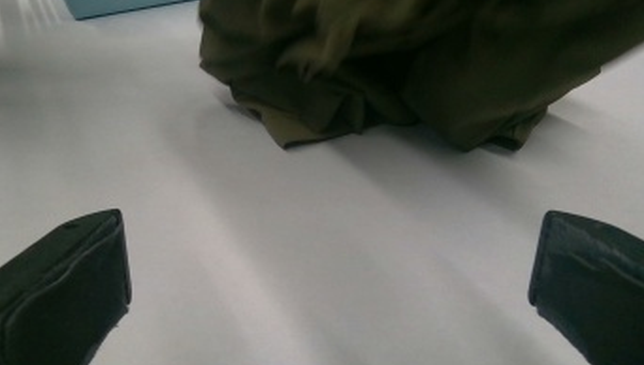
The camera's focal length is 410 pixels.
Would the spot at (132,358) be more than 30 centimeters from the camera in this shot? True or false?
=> False.
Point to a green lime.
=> I can't tell, because I don't see any green lime.
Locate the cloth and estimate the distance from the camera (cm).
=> (420,46), 20.6 centimeters
